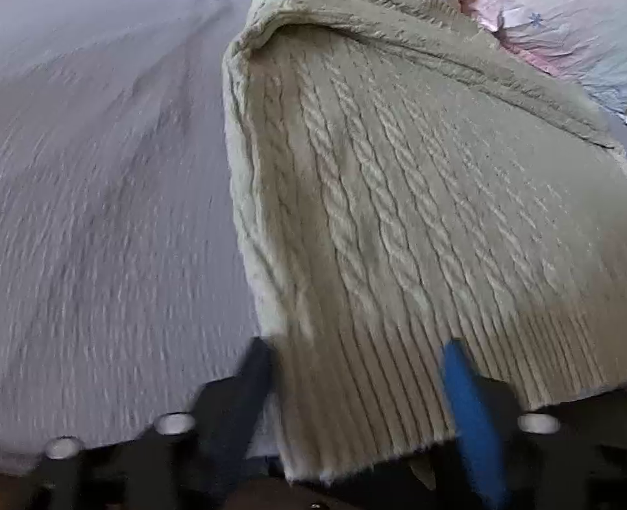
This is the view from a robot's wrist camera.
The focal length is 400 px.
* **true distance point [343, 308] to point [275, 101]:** 12.0 centimetres
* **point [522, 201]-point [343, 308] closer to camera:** point [343, 308]
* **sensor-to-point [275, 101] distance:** 20.0 centimetres
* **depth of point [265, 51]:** 22.9 centimetres
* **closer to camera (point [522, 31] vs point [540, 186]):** point [540, 186]
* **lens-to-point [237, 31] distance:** 25.2 centimetres
